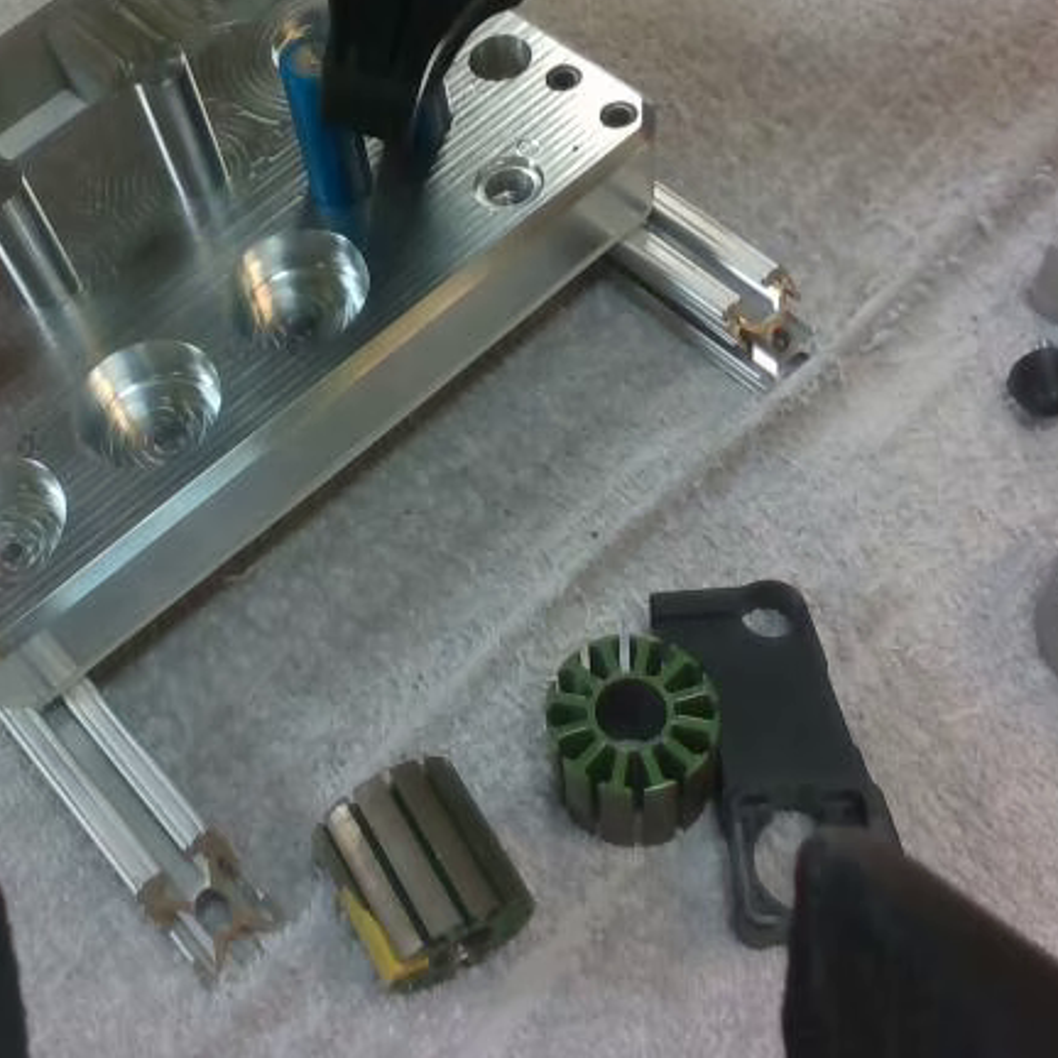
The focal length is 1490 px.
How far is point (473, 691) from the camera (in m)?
0.39
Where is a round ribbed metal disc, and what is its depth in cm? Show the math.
Location: (630, 704)
Edge pixels: (633, 637), (633, 843)
Span in pixels = 843 − 637 = 206 px
Real span ≈ 4.9 cm
Depth = focal length × real span / span in pixels = 1490 × 4.9 / 206 = 35.4 cm
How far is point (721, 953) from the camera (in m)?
0.34
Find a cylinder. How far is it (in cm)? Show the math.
Location: (336, 157)
Edge pixels: (305, 40), (346, 207)
Span in pixels = √((346 − 305)² + (207 − 40)²) = 172 px
Real span ≈ 4.6 cm
Depth = focal length × real span / span in pixels = 1490 × 4.6 / 172 = 39.8 cm
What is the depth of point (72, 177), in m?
0.43
